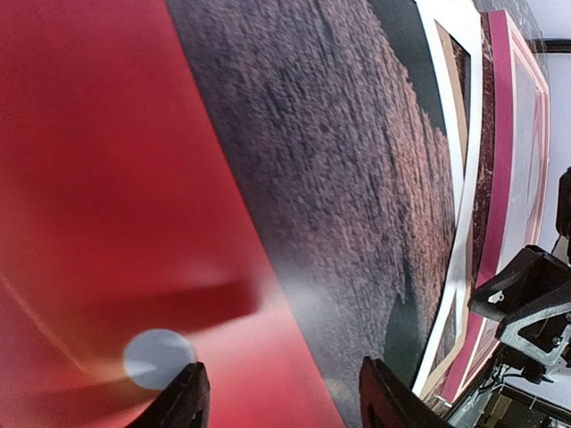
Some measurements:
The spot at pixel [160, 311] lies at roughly 0.09 m from the camera.
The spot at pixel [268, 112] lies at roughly 0.09 m from the camera.
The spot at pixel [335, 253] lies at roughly 0.12 m from the camera.
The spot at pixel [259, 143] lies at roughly 0.09 m from the camera.
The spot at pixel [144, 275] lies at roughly 0.08 m from the camera.
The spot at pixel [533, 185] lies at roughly 0.39 m from the camera.
